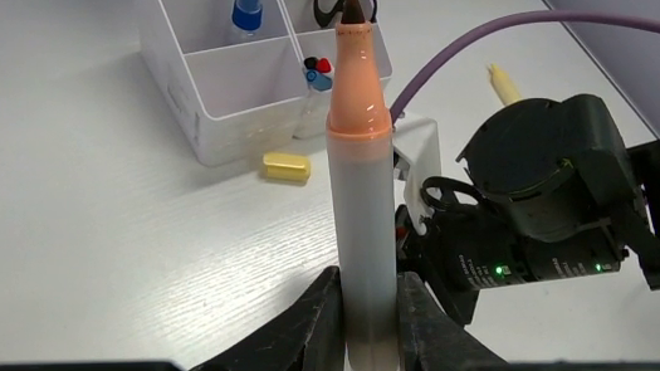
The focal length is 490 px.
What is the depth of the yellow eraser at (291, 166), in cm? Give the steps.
True size ~ 4.1 cm
Endpoints: (265, 164), (311, 169)
Apparent size = sqrt((311 - 265)**2 + (169 - 164)**2) = 46 px
Depth = focal length * true size / apparent size = 490 * 4.1 / 46 = 43.7 cm
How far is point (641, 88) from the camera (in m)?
0.771
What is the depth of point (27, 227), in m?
0.348
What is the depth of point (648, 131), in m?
0.726
